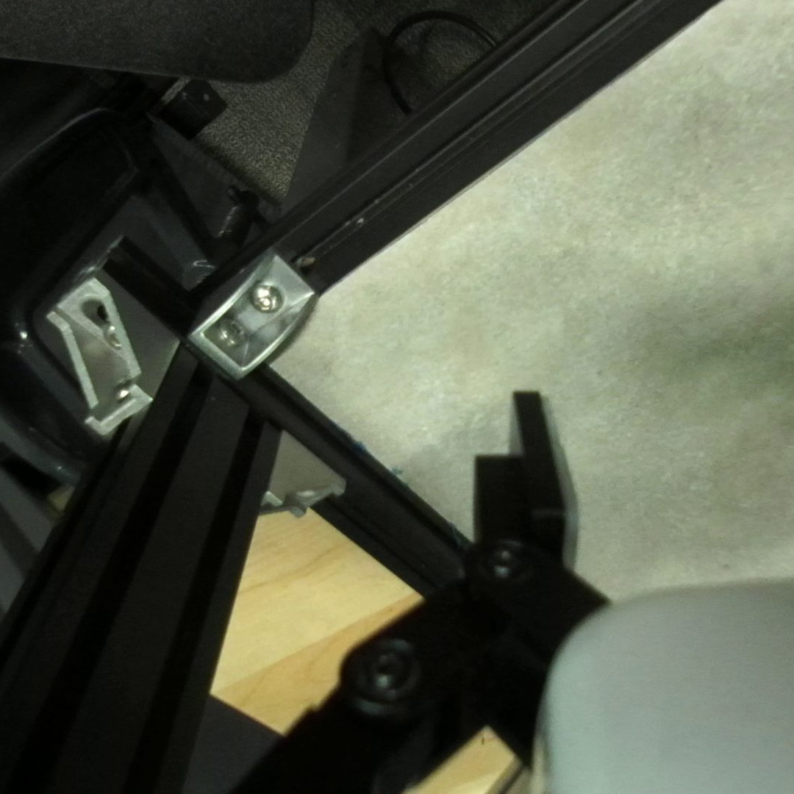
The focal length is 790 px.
<question>the silver bracket at (x=244, y=329) how wide
In millimetres, please.</question>
<answer>Just about 21 mm.</answer>
<question>Length of the silver bracket at (x=244, y=329) (longest side)? In millimetres, please.</question>
<answer>34 mm end to end.</answer>
